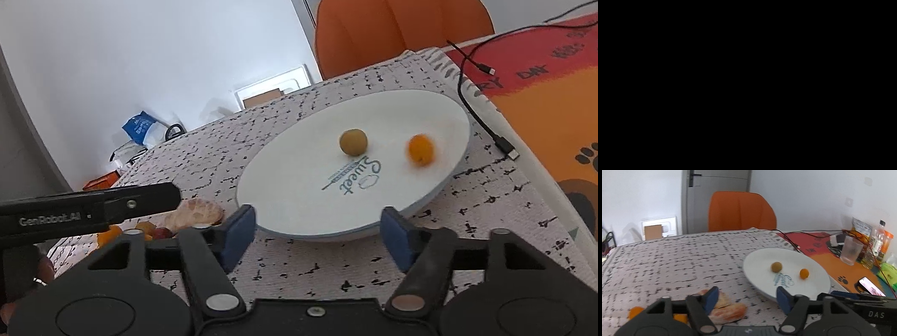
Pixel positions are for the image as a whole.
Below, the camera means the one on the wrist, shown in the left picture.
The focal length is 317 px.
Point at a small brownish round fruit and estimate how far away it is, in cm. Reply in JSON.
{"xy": [353, 142], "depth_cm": 30.0}
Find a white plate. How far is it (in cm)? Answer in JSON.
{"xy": [307, 204], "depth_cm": 26.8}
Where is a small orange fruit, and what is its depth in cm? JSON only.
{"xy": [420, 149], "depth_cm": 24.3}
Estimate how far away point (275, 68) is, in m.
1.830
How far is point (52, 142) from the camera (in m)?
2.064
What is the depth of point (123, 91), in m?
1.939
